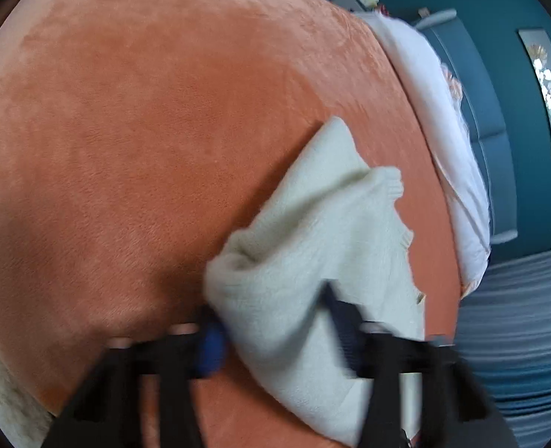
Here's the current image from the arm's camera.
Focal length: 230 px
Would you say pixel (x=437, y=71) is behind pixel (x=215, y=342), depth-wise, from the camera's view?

yes

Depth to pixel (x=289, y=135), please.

0.176 m

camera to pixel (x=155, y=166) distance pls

0.104 m

